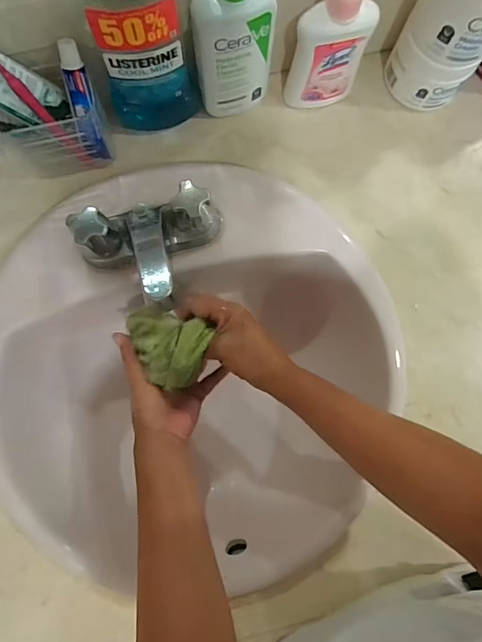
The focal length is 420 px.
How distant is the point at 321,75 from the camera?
463mm

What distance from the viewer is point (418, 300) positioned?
0.482 m

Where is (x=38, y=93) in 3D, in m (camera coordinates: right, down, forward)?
(-0.201, -0.227, 0.421)

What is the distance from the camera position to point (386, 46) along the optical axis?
52.7 cm

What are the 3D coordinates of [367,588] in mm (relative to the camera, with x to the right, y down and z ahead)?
(130, 276, 436)

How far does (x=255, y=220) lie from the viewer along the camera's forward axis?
47.0 centimetres

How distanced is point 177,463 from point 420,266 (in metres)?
0.348

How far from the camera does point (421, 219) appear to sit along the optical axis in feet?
1.645

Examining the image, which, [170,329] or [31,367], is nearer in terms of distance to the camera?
[170,329]

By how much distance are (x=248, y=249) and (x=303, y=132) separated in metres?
0.168

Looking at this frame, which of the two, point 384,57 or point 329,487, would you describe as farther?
point 384,57

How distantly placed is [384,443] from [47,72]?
1.579ft

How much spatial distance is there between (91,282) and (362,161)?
34.8 centimetres

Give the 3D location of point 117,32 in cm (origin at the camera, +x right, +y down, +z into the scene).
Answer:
(-10.4, -24.3, 35.7)

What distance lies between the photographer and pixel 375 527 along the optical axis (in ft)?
1.516

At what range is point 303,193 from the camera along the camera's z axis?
1.574 feet

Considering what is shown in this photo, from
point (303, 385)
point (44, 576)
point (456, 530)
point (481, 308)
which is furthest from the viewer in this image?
point (481, 308)

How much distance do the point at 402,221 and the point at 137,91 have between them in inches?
12.87

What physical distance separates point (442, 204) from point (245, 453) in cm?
39.5

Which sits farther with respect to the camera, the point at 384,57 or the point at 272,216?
the point at 384,57

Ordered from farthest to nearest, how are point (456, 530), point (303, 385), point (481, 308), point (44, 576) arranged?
point (481, 308)
point (44, 576)
point (303, 385)
point (456, 530)

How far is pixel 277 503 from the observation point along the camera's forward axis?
1.633 feet

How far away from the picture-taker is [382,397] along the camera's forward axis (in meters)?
0.460
